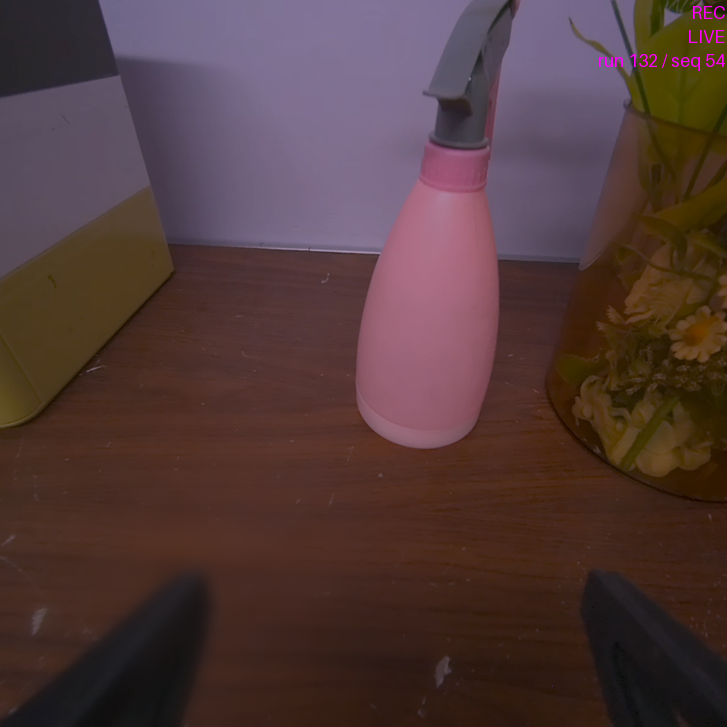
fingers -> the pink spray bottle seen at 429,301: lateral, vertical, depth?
right 2.2 centimeters; up 2.5 centimeters; forward 12.8 centimeters

